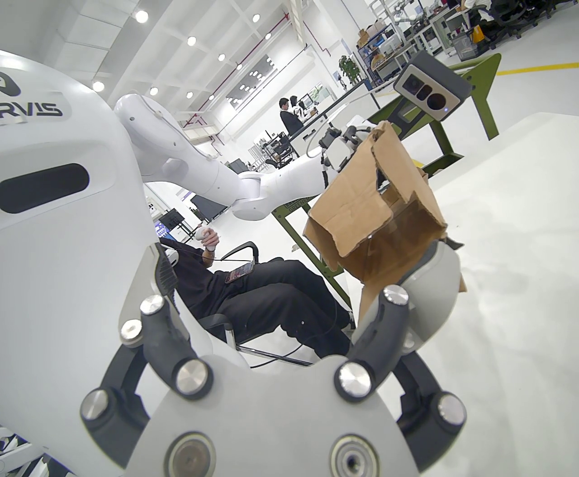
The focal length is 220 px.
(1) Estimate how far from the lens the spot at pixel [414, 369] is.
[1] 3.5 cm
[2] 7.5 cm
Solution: 2
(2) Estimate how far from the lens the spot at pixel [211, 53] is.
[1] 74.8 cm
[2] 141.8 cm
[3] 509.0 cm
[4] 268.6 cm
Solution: 3
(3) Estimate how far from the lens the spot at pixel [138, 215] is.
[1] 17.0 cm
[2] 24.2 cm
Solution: 2
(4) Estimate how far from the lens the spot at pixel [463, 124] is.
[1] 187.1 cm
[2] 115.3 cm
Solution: 1
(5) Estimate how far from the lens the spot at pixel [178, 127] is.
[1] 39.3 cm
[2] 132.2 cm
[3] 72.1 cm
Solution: 1
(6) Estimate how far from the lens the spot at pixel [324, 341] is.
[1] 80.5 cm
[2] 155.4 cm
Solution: 1
